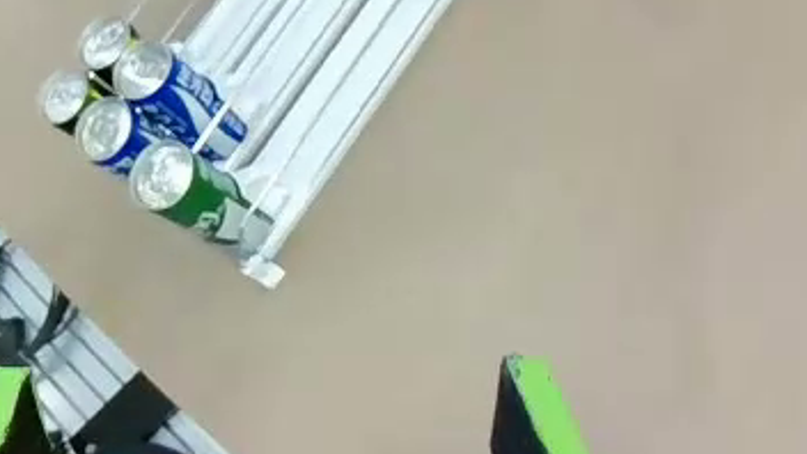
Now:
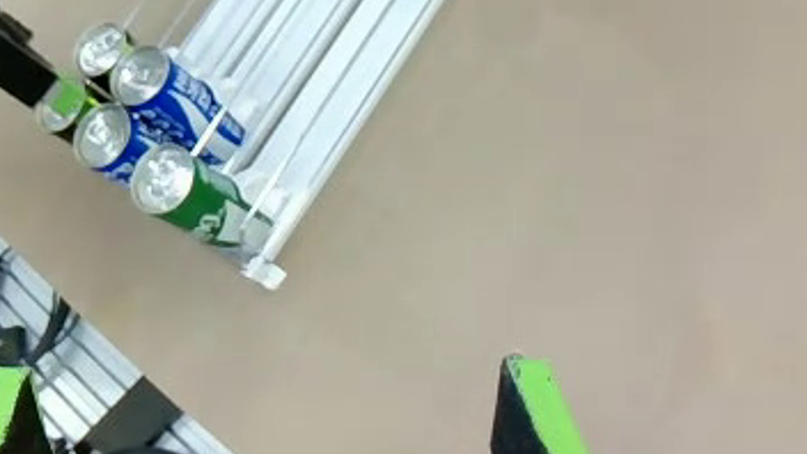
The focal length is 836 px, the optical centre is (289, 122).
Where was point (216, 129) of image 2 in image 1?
[218, 125]
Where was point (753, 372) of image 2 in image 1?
[752, 384]
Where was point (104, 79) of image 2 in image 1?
[107, 72]
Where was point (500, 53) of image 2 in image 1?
[507, 56]
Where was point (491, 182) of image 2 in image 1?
[494, 185]
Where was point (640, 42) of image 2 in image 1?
[648, 48]
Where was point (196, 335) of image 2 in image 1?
[193, 332]
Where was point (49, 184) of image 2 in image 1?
[52, 177]
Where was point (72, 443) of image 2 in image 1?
[67, 436]
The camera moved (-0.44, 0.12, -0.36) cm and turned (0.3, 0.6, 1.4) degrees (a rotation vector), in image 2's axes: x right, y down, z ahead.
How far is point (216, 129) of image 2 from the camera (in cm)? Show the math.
Match in image 1: (218, 125)
Lens distortion: small
Without the rotation = (218, 125) rotated by (-0.3, -0.6, -1.4) degrees = (209, 131)
Parallax in x = 209 - 216 = -7 px, too small to triangulate
Depth by eye ≈ 69.7 cm
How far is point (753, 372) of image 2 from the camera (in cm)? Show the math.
Match in image 1: (752, 384)
Lens distortion: too large to triangulate
Depth by eye ≈ 49.1 cm
